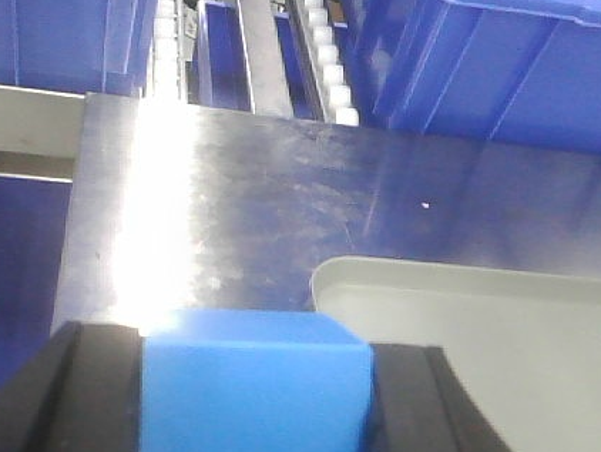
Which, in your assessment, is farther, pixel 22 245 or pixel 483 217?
pixel 22 245

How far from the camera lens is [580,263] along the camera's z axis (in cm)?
51.6

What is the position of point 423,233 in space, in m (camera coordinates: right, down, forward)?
(0.084, 0.005, 0.494)

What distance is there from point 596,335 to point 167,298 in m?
0.27

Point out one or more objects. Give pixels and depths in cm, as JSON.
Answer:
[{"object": "sky-blue block", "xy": [255, 438], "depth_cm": 10.3}]

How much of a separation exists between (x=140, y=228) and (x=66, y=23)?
0.18m

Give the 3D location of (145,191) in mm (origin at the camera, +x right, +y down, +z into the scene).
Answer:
(-100, -22, 453)

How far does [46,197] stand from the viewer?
1164mm

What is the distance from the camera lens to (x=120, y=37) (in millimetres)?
513

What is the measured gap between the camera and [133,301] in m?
0.38

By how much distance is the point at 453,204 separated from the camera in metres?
0.53

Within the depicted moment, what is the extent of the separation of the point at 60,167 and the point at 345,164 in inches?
9.93

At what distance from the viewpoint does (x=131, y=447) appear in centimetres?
8.9

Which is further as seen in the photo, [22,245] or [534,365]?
[22,245]

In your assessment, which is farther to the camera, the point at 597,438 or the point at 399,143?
the point at 399,143

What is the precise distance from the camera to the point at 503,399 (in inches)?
15.47

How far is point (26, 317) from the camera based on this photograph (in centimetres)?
97.0

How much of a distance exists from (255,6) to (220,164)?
224mm
